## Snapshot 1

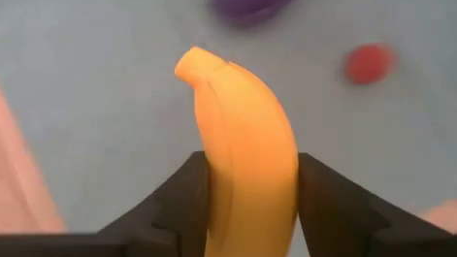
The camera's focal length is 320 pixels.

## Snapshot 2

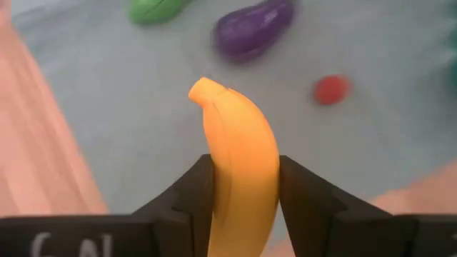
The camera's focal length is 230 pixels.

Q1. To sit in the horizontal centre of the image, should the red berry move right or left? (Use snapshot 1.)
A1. left

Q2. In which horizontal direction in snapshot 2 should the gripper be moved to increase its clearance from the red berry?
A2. left

